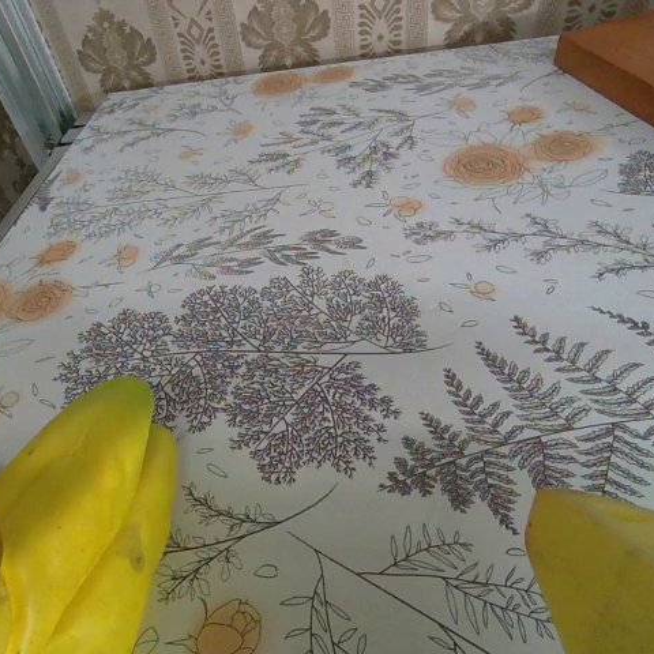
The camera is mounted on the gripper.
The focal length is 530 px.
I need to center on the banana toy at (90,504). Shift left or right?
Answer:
Left.
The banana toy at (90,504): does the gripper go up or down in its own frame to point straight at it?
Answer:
Down.
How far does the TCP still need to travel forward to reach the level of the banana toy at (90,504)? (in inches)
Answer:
1.1 in.
